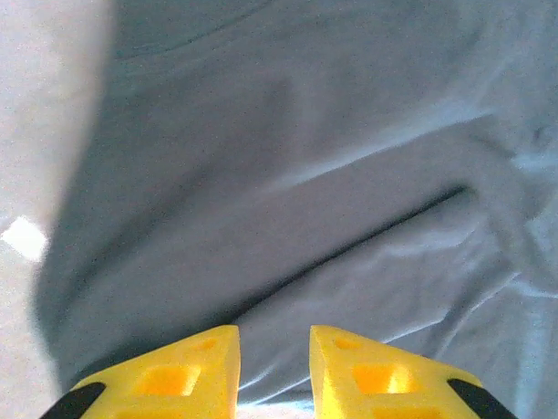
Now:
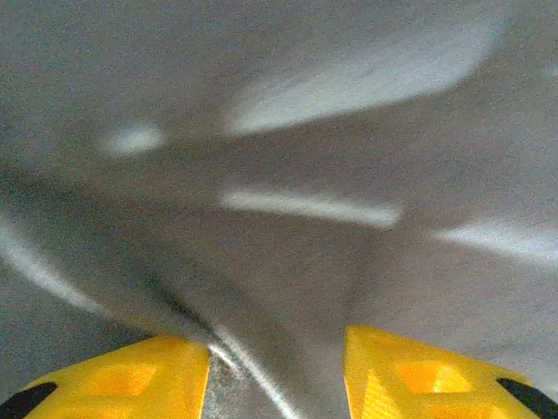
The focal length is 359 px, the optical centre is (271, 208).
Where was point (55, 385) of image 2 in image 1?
on the gripper
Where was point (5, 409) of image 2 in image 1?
on the gripper
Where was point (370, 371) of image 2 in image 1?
on the gripper
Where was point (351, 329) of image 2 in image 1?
on the gripper
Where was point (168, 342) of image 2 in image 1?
on the gripper
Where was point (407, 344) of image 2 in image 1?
on the gripper
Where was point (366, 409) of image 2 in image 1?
on the gripper
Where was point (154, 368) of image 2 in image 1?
on the gripper
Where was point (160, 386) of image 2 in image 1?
on the gripper
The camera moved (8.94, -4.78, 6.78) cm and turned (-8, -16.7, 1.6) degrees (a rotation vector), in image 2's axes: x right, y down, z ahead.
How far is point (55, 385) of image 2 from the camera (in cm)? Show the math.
In image 1: it moves with the camera, so can't triangulate
Estimated depth ≈ 6.2 cm
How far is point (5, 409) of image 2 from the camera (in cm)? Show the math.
In image 1: it moves with the camera, so can't triangulate
Estimated depth ≈ 5.6 cm
